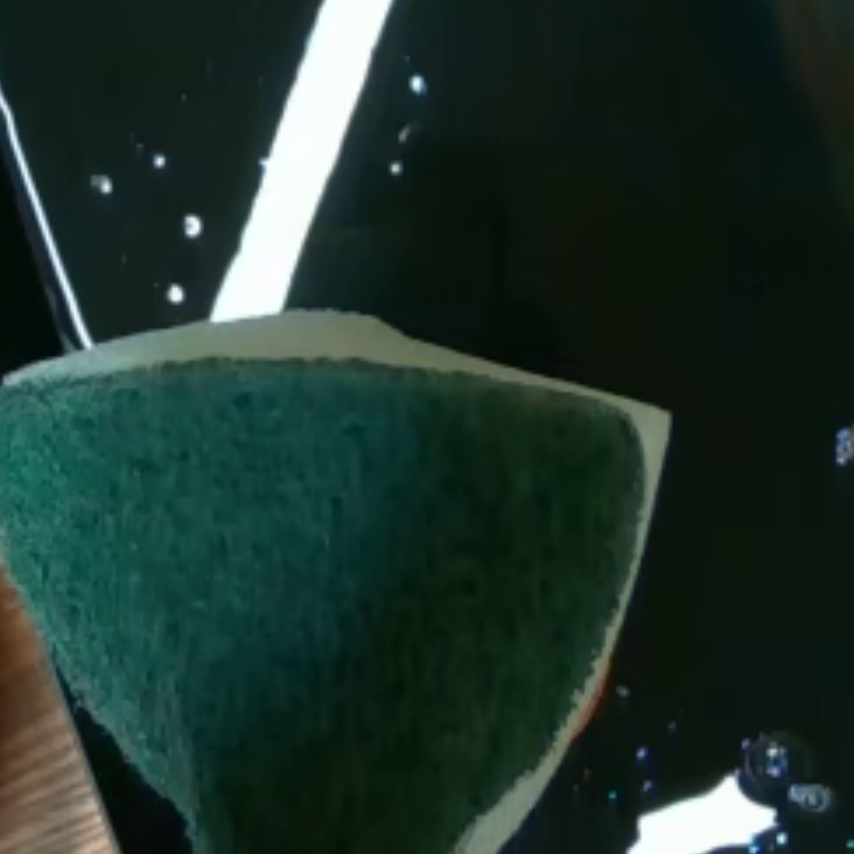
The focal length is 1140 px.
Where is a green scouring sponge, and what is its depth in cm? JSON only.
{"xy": [320, 512], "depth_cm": 7.1}
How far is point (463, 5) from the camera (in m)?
0.20
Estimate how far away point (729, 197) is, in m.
0.20
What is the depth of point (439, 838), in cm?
7.4
